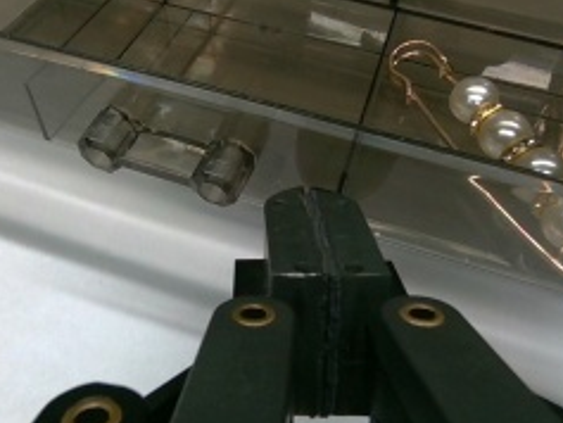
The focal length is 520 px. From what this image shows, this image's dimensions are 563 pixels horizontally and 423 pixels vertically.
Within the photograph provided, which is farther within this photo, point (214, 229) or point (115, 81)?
point (214, 229)

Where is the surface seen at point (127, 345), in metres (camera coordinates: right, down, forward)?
(-0.041, 0.035, 0.135)

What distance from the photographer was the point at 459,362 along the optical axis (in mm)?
62

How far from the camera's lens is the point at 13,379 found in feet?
0.42

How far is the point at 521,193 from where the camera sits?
0.275 feet

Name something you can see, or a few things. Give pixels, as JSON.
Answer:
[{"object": "clear handle", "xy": [167, 150]}]

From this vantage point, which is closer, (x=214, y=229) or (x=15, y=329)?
(x=15, y=329)

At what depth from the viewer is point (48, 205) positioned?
159mm

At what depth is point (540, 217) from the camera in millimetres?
85

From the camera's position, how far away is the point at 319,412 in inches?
3.17

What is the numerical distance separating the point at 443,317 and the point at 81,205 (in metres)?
0.12

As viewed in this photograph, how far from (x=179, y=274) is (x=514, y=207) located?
0.09 metres

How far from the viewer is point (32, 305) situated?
5.50 inches

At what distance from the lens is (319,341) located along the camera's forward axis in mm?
78

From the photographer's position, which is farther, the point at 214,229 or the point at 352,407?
the point at 214,229

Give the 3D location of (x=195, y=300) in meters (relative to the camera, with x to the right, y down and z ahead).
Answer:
(-0.024, 0.025, 0.143)

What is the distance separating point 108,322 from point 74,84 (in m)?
0.07

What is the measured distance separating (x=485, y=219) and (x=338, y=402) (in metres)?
0.04
